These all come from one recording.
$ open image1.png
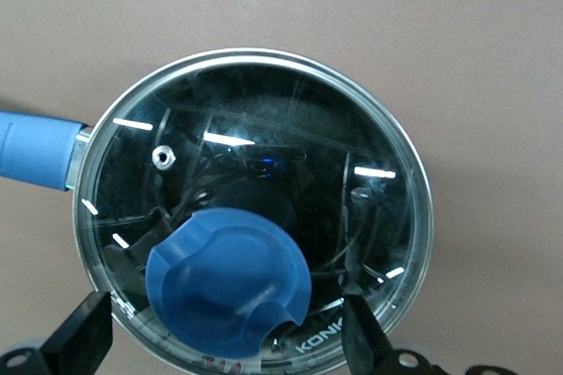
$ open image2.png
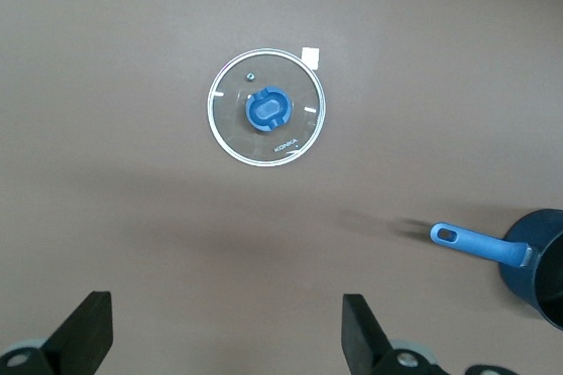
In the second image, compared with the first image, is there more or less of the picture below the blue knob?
more
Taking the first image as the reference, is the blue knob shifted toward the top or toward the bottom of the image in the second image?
toward the top
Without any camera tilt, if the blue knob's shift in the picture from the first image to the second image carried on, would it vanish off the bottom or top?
top
